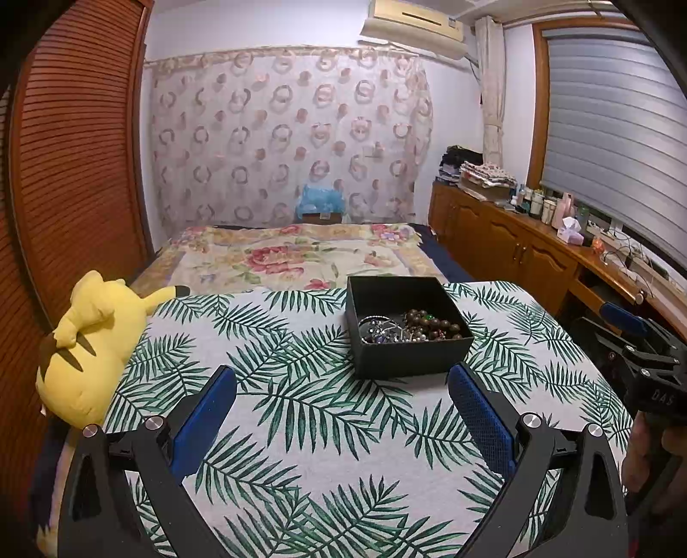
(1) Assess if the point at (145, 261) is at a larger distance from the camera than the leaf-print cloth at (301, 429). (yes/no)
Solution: Yes
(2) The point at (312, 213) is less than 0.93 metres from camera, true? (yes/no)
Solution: No
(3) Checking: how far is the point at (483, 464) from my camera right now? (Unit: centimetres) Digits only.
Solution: 18.8
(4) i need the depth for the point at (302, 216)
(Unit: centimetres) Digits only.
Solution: 196.3
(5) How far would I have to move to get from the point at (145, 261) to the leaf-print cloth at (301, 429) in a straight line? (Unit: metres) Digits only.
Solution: 1.293
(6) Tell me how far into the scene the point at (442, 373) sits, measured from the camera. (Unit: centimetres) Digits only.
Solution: 28.9
